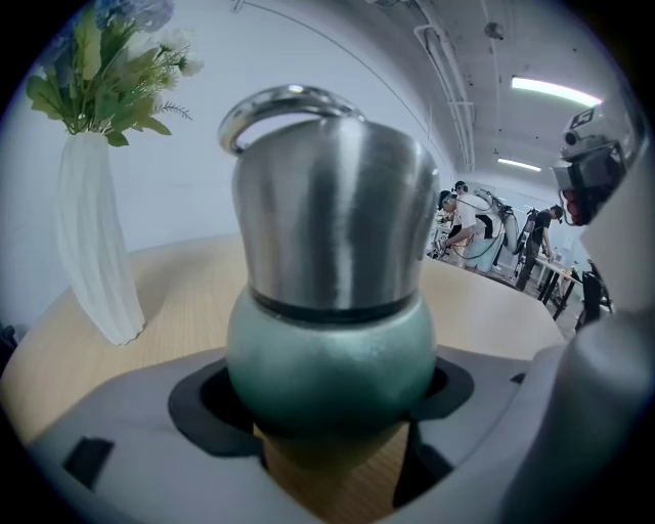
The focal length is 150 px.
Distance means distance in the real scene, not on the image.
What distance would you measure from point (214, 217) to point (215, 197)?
9.0 centimetres

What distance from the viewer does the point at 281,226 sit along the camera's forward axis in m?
0.052

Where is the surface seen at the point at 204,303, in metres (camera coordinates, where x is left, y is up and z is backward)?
(0.182, -0.058, -0.187)

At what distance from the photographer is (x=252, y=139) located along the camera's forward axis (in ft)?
1.834

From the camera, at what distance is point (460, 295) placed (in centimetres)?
25.7

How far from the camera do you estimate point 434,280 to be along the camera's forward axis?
0.316 metres

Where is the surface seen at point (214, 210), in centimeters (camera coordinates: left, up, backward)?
(49.7, 23.7, -56.7)

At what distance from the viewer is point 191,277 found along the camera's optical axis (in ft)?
0.813

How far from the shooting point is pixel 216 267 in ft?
0.988

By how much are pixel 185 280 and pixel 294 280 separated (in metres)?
0.318

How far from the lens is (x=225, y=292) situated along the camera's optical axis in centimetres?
22.1

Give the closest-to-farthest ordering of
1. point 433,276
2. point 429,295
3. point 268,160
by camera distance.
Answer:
point 268,160 < point 429,295 < point 433,276

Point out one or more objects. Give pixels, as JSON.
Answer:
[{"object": "travel cup", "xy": [328, 358]}, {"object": "steel lid", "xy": [333, 215]}]

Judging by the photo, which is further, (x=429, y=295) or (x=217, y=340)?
(x=429, y=295)

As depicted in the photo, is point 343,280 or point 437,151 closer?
point 343,280

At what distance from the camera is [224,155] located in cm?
51.3

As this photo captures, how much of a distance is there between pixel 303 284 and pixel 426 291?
0.300m

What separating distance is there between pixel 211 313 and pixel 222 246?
36.3cm
